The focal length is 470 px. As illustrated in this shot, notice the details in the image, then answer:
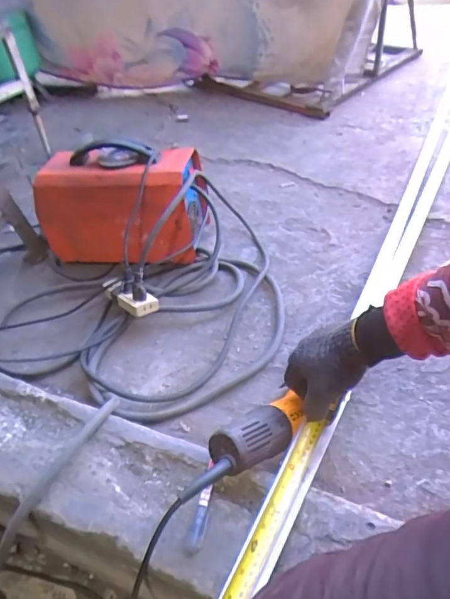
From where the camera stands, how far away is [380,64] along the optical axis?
160.4 cm

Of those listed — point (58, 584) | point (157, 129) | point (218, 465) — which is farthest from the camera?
point (157, 129)

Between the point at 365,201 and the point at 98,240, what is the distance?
60.8 cm

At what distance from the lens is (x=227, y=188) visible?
1192 mm

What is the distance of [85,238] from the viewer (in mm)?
957

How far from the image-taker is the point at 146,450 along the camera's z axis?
23.26 inches

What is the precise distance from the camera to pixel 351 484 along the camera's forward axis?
2.043ft

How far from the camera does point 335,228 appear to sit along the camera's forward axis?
1025 mm

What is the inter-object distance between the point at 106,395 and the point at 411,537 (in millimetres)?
495

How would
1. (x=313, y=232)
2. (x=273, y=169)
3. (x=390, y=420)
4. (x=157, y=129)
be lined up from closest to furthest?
(x=390, y=420) < (x=313, y=232) < (x=273, y=169) < (x=157, y=129)

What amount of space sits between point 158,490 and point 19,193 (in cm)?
98.4

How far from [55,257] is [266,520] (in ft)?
2.455

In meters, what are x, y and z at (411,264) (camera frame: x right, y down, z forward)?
(0.363, -0.069, 0.920)

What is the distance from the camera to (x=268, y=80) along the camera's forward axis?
1.607 meters

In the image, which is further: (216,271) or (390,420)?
(216,271)

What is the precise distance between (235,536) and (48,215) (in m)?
0.698

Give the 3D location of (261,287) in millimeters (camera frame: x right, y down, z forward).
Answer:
(71, -24, 906)

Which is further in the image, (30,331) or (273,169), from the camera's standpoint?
(273,169)

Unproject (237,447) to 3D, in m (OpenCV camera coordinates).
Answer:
(0.014, 0.162, 0.515)

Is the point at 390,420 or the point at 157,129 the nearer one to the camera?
the point at 390,420

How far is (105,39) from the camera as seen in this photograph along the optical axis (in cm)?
151.1

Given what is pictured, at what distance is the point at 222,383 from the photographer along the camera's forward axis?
763 millimetres

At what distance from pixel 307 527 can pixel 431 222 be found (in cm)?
73.4
